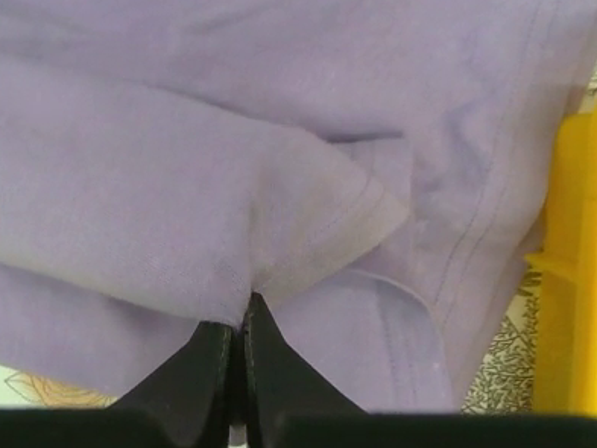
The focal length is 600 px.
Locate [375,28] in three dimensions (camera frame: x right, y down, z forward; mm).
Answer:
(26, -66, 205)

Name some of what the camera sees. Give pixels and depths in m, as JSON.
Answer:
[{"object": "fabric", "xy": [140, 87], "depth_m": 0.191}]

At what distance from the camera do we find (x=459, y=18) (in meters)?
0.208

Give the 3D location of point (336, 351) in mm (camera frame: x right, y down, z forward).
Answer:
(13, 44, 209)

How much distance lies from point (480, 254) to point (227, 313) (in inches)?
4.76

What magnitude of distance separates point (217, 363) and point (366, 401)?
12.6 centimetres

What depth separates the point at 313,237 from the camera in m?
0.195

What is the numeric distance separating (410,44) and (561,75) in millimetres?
55

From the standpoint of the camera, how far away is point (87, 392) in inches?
8.84

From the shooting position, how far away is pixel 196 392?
8.4 cm

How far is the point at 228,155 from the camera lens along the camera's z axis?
0.606 feet

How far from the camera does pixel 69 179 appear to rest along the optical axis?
18.0cm

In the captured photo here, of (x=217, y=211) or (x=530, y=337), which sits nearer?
(x=217, y=211)

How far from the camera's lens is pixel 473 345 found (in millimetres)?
227

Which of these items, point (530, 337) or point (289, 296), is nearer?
point (289, 296)

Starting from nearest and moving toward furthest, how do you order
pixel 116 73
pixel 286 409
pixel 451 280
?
pixel 286 409 → pixel 116 73 → pixel 451 280

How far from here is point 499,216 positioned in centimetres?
21.4

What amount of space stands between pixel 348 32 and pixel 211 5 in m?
0.047
